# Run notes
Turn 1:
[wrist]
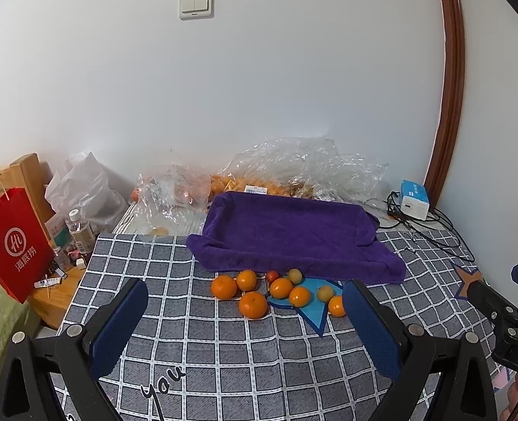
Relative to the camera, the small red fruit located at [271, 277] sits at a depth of 0.36 meters.
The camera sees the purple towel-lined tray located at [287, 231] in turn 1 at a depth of 0.49 meters.
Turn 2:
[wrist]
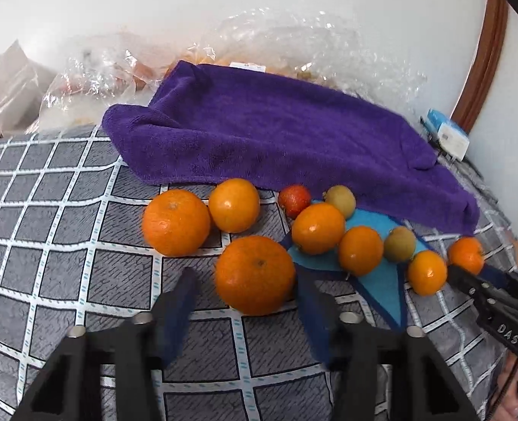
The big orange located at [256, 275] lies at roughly 0.10 meters from the camera.
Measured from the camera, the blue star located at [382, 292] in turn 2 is 0.14 meters away.
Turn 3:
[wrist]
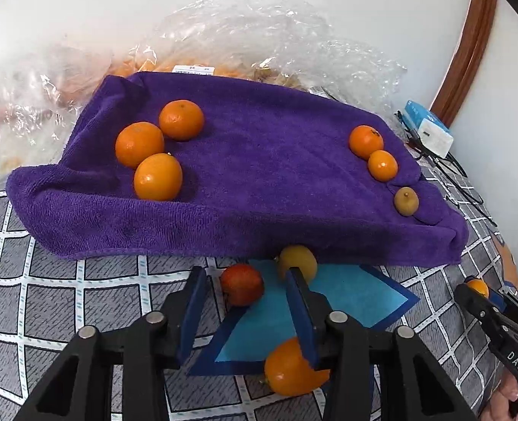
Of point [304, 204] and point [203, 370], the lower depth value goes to point [203, 370].
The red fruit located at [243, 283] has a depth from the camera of 0.11 meters.
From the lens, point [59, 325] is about 0.08 meters away.
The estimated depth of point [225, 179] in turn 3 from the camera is 0.18 meters.
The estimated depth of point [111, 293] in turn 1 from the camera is 0.31 meters.
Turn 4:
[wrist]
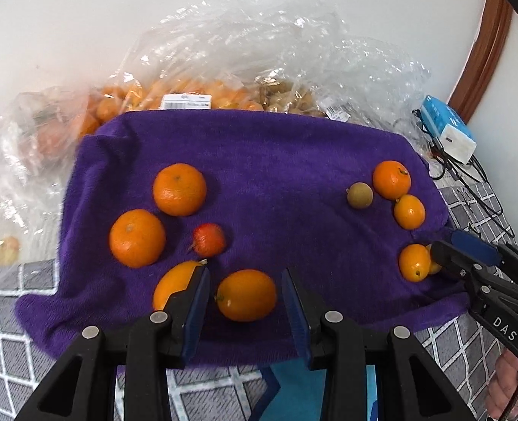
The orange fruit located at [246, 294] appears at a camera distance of 0.12 meters.
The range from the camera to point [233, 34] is 0.23 meters.
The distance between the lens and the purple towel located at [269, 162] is 0.22 meters.
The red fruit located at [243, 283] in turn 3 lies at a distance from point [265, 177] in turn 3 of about 0.10 meters.
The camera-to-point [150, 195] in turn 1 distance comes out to 0.48 meters.
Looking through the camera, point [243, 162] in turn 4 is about 0.22 meters away.
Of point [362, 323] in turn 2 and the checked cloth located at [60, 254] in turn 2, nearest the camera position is point [362, 323] in turn 2.
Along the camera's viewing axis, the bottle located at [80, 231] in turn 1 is 0.44 meters out.
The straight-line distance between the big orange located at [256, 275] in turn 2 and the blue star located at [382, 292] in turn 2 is 0.10 meters.
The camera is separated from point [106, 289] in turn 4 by 0.12 meters.
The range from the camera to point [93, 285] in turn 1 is 0.31 meters.
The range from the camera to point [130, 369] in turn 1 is 0.21 meters.
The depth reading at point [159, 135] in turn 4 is 0.20 meters.
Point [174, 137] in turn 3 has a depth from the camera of 0.19 meters.
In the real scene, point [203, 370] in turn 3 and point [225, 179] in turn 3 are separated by 0.13 meters, point to point.
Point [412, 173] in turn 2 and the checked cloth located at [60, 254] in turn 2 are 0.36 meters apart.
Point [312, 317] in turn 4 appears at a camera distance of 0.08 meters.
